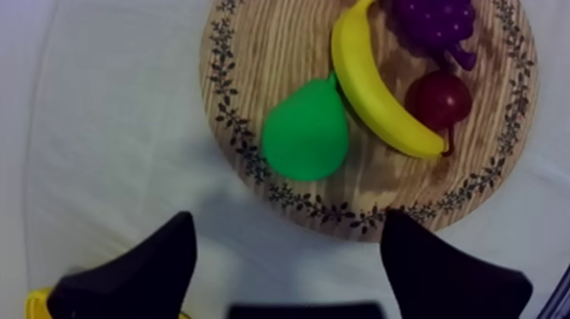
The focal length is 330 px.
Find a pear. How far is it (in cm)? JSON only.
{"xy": [305, 136], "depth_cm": 24.8}
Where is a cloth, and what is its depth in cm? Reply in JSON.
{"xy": [102, 127], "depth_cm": 33.5}
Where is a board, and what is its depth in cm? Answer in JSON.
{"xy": [254, 51], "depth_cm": 28.7}
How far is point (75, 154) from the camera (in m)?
0.348
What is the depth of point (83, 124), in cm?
33.8
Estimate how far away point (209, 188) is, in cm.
32.6
